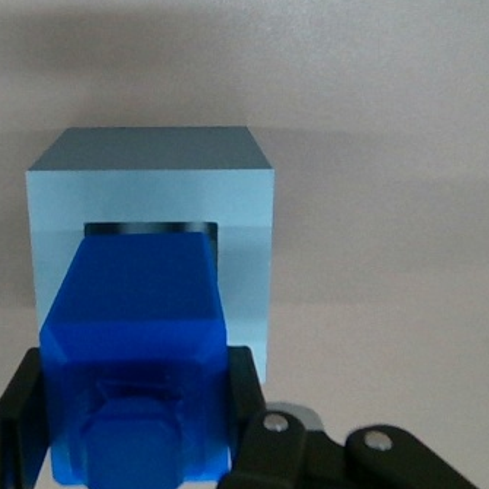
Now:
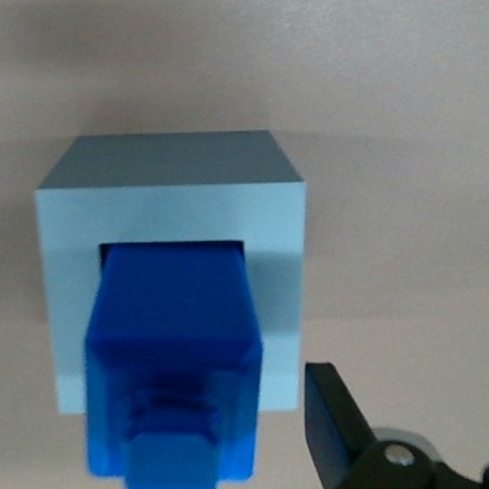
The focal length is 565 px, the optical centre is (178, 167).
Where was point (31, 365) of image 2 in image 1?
hidden
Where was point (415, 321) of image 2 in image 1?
[394, 309]
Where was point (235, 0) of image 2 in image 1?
[220, 5]
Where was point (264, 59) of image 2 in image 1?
[248, 60]
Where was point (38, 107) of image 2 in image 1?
[36, 105]
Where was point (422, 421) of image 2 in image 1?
[403, 405]
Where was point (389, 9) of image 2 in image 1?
[364, 13]
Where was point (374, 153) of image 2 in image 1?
[352, 149]
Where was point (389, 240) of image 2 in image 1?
[368, 231]
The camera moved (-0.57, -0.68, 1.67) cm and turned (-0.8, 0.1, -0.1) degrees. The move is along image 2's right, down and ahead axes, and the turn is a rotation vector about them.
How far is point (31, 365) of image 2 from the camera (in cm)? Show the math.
Same point in image 1: hidden, so can't triangulate
Depth ≈ 30.0 cm
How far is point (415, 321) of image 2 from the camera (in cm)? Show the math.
Same point in image 1: (394, 309)
Lens distortion: small
Corrected for the turn = (394, 309) rotated by (0.8, -0.1, 0.1) degrees = (392, 301)
Parallax in x = 392 - 415 = -23 px
Pixels from centre = 392 - 178 = 214 px
Depth = (focal length * move right - pixels from centre * move ahead) / parallax = (565 * (-0.57) - 214 * 1.67) / (-23) = (-322.05 - 357.38) / (-23) = -679.43 / (-23) = 29.5 cm
